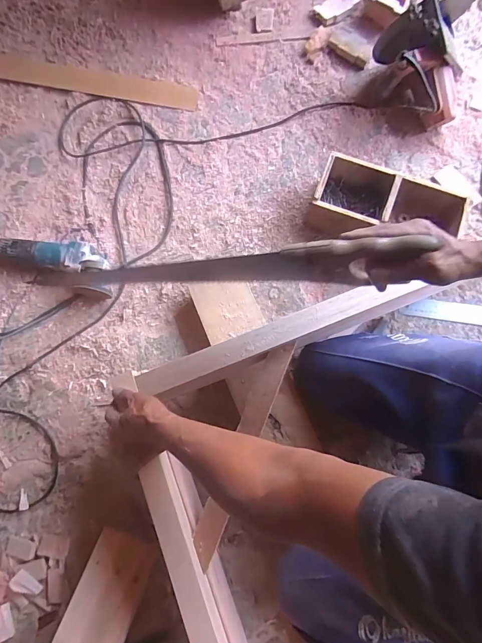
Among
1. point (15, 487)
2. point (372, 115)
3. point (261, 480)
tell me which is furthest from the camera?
point (372, 115)

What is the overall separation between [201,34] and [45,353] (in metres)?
0.875

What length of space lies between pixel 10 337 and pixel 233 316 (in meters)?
0.500

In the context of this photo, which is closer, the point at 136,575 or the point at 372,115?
the point at 136,575

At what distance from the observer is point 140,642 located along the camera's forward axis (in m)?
0.645

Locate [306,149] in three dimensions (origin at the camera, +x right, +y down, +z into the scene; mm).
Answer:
(157, -412, 836)

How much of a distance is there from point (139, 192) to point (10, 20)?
0.577 metres

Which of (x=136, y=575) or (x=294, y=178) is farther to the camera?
(x=294, y=178)

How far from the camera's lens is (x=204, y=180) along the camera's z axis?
2.742 feet

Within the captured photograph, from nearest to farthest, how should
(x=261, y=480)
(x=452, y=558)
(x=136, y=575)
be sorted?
(x=452, y=558) < (x=261, y=480) < (x=136, y=575)

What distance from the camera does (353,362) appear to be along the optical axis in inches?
23.35

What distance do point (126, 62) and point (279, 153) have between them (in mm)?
463

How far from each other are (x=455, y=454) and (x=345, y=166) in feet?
1.934

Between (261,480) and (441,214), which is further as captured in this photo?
(441,214)

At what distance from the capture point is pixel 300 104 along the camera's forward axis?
86.3 centimetres

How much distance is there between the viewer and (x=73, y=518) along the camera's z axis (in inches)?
27.56

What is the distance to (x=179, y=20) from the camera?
92.7cm

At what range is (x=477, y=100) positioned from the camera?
834mm

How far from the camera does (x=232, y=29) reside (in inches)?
35.22

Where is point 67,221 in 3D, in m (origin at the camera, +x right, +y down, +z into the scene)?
(-0.407, -0.234, 0.818)

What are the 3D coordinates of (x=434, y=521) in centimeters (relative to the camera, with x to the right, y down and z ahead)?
(11.1, 11.4, 19.9)

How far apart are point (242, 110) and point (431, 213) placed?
20.26 inches

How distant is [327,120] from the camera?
2.778ft
